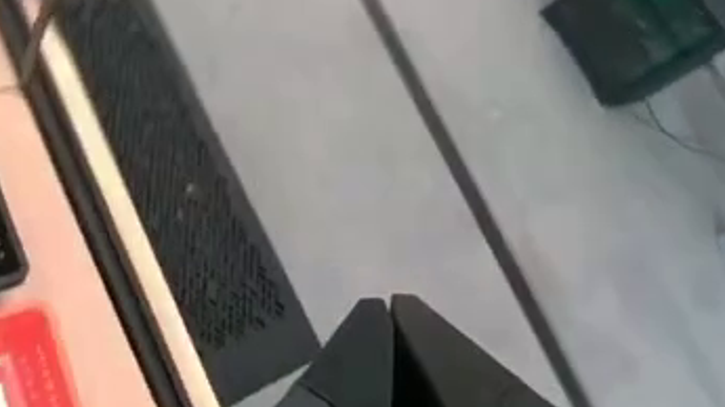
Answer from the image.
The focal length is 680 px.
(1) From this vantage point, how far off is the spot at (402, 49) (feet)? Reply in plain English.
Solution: 7.0 ft from the camera.
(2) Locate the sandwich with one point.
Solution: I'd need a view that shows the sandwich, and this one doesn't.
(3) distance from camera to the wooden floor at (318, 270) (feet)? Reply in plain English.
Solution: This photo doesn't show any wooden floor.
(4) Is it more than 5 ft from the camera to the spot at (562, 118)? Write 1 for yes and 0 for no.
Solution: 1
